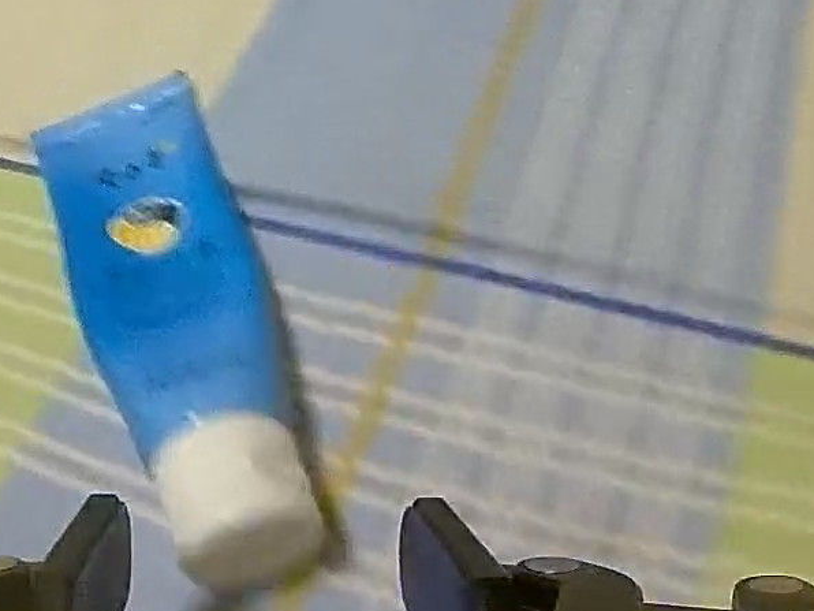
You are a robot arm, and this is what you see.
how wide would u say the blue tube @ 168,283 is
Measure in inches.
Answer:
1.5 inches
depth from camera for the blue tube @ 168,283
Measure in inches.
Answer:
8.8 inches
